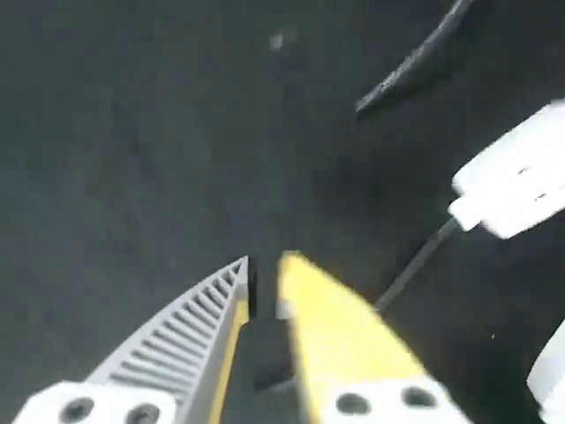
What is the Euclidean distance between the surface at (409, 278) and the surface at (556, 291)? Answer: around 6.1 cm
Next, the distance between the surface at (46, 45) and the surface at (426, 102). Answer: around 15.6 cm
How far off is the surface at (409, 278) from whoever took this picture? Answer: around 17.3 cm
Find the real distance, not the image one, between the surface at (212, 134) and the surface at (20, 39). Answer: around 8.9 cm
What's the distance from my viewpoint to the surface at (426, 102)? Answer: around 15.8 cm
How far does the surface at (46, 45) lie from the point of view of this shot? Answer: around 16.6 cm
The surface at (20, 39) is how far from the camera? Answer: around 16.6 cm
